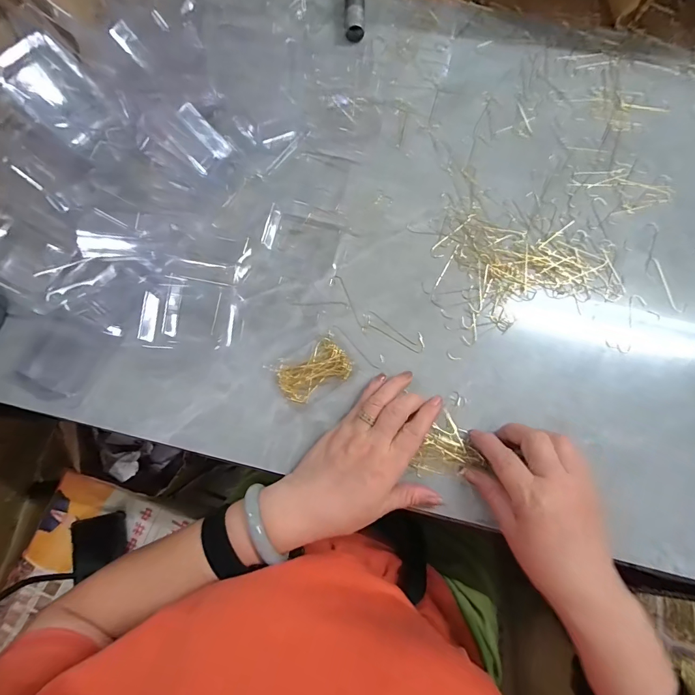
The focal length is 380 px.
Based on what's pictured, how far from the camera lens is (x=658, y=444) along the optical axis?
14.29 inches

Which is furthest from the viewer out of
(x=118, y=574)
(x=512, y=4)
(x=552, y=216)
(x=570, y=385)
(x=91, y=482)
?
(x=91, y=482)

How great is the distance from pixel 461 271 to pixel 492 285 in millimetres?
34

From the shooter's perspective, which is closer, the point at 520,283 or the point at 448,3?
the point at 520,283

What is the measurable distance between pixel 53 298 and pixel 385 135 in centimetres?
38.3

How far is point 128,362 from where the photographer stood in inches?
14.66

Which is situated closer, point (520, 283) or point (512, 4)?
point (520, 283)

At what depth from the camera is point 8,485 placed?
61.1cm

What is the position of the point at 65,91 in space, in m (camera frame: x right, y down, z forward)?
(-0.295, -0.268, 0.399)

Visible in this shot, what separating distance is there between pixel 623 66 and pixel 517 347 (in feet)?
1.26

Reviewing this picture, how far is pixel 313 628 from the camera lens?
0.24 meters

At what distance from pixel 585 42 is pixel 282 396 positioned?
56.2 cm

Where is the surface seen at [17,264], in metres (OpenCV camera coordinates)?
(-0.357, -0.090, 0.412)

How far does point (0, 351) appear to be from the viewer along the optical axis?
15.12 inches

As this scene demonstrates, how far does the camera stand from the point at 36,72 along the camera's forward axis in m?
0.38

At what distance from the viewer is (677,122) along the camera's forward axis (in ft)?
1.46

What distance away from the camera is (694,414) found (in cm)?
36.8

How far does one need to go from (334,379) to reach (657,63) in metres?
0.55

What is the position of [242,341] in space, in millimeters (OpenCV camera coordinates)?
(-103, -6, 377)

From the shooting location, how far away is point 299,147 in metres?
0.43

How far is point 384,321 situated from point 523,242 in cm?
17.0

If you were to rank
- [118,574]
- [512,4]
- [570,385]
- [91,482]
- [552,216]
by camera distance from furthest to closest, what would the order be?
[91,482] → [512,4] → [552,216] → [570,385] → [118,574]

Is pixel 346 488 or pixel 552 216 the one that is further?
pixel 552 216
